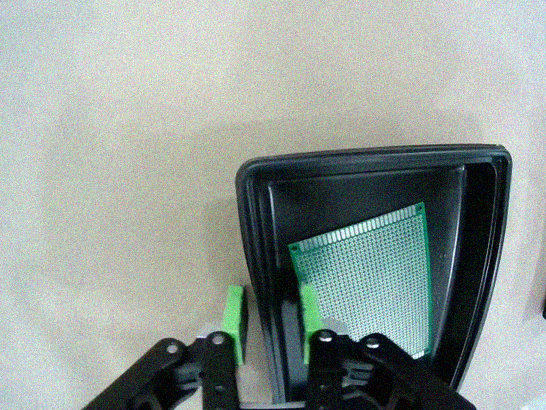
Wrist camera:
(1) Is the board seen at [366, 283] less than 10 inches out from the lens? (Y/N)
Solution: Y
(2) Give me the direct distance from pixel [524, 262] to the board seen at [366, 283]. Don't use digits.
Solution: six inches
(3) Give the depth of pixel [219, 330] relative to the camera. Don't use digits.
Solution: four inches
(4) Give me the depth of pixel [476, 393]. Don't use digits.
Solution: nine inches
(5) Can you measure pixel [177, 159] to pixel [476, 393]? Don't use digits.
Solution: fourteen inches
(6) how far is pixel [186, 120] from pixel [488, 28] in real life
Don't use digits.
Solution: eight inches
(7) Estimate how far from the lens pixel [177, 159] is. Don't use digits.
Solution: six inches
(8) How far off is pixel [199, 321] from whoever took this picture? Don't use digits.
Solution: seven inches
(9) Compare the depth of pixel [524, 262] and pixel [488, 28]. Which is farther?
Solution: pixel [524, 262]
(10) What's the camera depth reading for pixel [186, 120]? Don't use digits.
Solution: five inches
